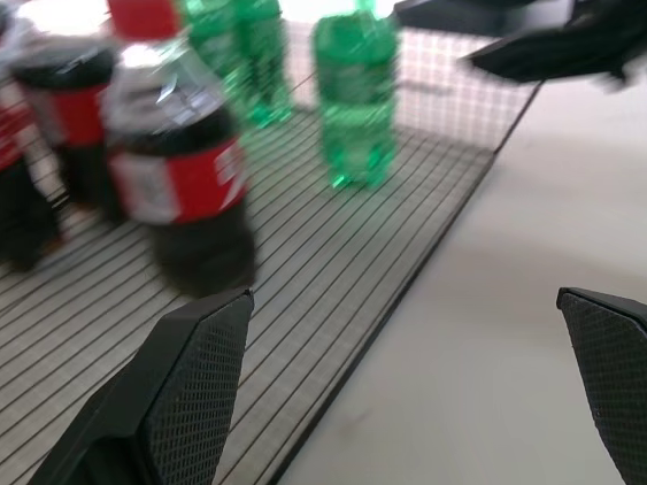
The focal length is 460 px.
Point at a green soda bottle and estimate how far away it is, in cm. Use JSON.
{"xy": [355, 41], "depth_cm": 29.0}
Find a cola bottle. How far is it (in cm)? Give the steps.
Position in the image: (178, 166)
Opposite edges: (120, 149), (237, 132)
Span in the image = sqrt((237 - 120)^2 + (149 - 132)^2) = 118 px
True span: about 5.2 cm
Distance = focal length * true span / span in the image = 460 * 5.2 / 118 = 20.3 cm
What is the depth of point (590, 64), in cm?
22.3
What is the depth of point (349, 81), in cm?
30.6
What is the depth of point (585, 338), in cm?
9.2
